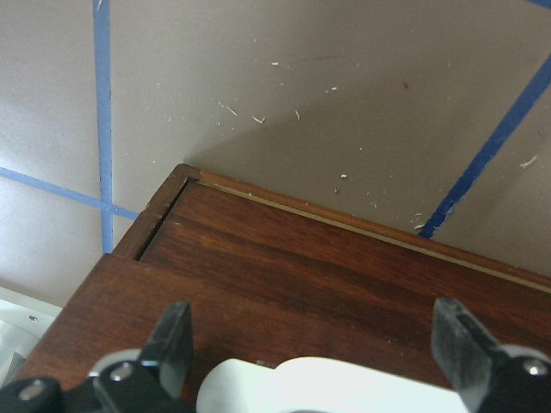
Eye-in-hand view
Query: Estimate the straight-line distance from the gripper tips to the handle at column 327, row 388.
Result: 4.6 cm.
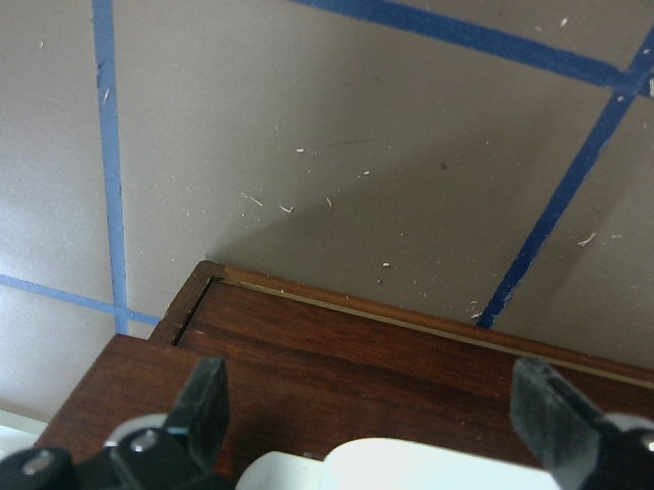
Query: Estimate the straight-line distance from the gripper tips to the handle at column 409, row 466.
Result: 5.6 cm.
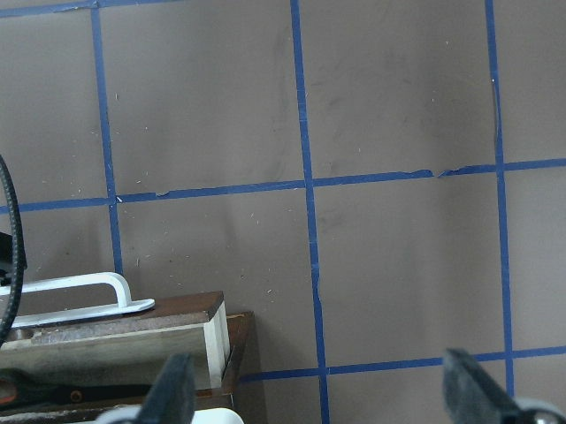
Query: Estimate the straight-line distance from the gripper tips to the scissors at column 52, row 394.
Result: 29.6 cm.
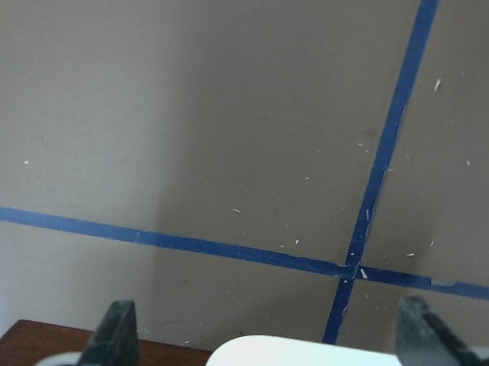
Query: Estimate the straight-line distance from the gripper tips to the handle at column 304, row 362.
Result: 5.6 cm.
